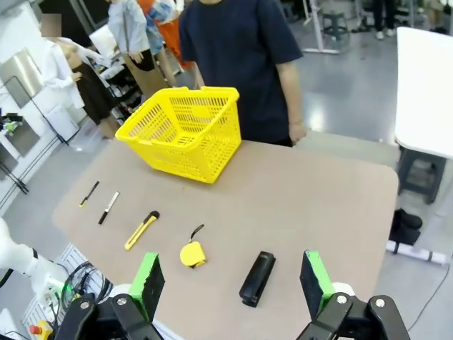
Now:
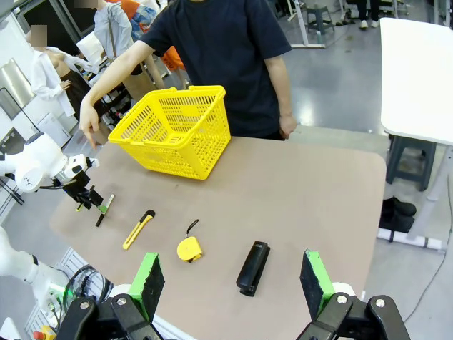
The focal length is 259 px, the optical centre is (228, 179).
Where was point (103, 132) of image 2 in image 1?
[111, 127]
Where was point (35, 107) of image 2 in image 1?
[45, 97]
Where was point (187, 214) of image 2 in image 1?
[192, 218]
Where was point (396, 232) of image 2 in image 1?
[400, 245]
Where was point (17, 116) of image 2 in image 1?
[26, 105]
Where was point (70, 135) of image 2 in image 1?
[78, 127]
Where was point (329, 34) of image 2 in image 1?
[344, 40]
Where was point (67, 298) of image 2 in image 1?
[66, 293]
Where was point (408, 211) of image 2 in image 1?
[414, 224]
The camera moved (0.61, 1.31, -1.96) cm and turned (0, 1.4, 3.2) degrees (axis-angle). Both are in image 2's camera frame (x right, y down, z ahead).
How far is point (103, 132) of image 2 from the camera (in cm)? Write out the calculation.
Match in image 1: (111, 127)
Lens distortion: too large to triangulate
Depth by eye ≈ 257.5 cm
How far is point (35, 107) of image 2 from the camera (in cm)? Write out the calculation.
Match in image 1: (45, 97)
Lens distortion: too large to triangulate
Depth by eye ≈ 344.6 cm
